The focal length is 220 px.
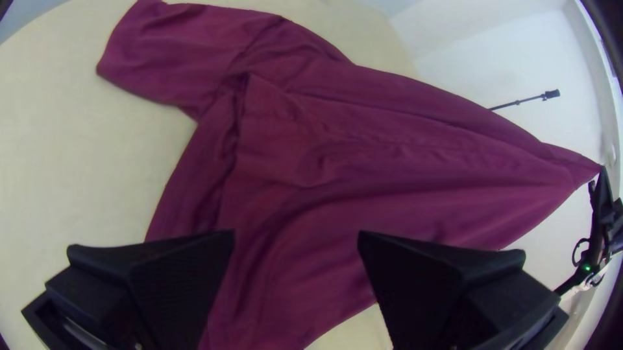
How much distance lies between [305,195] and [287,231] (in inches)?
1.63

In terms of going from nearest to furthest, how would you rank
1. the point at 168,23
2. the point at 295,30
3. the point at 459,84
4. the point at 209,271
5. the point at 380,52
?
the point at 209,271
the point at 168,23
the point at 295,30
the point at 380,52
the point at 459,84

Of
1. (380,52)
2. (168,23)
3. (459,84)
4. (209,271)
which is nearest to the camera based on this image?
(209,271)

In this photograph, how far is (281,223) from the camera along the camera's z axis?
21.6cm

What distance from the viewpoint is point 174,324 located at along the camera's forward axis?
55mm

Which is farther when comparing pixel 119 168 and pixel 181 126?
pixel 181 126

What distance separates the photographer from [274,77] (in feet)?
0.781

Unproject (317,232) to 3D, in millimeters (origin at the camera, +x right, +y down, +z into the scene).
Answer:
(22, 55, 227)

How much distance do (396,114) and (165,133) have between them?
0.928ft

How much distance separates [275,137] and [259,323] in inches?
7.66

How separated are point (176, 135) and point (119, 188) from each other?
0.249 feet

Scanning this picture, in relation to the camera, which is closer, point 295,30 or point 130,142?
point 130,142

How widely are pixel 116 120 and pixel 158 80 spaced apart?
0.058 m

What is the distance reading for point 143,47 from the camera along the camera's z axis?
0.164 meters

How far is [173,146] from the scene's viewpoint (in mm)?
188

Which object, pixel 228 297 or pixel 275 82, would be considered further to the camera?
pixel 275 82

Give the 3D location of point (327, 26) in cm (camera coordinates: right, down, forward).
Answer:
(5.7, -27.7, 33.6)

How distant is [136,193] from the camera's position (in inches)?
6.47

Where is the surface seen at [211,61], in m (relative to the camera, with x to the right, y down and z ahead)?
(-0.091, -0.128, 0.207)

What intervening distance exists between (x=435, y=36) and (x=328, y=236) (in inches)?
60.95

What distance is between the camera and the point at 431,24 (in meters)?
0.848

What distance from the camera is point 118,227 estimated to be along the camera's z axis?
0.150 metres

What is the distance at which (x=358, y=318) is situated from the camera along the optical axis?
0.289 metres
